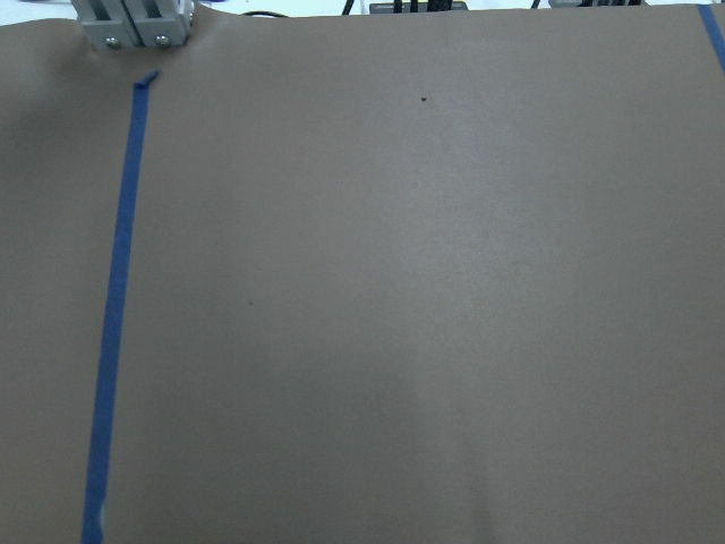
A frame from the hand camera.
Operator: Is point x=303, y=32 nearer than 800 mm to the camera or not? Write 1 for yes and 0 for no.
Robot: 1
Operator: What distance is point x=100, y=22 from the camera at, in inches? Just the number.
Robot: 13.1
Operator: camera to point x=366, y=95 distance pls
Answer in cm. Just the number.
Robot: 34.8
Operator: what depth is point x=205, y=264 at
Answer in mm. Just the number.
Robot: 299
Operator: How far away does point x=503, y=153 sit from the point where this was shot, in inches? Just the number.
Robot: 13.1
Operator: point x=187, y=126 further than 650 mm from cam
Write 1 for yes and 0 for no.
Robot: 0
